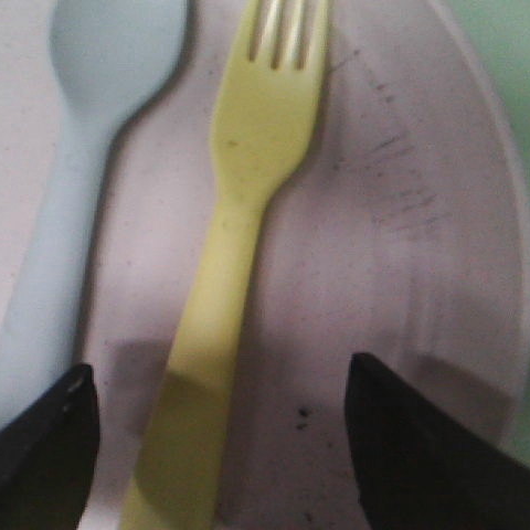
Query: Would pulling the plate at [395, 254] to the right bring it closer to the centre of the photo?
Result: no
Query: If a printed copy of the photo were rotated by 180 degrees twice, where would the plate at [395, 254] be, left or right?
Result: right
Query: From the camera's view, does putting your hand on the left side of the pale blue spoon at [116, 49] and pushing move the pale blue spoon at [116, 49] toward the fork at [265, 110]?
Result: yes
Query: Pushing the pale blue spoon at [116, 49] from its right side in the image, would it travel toward the edge or the middle of the photo?
Result: the edge
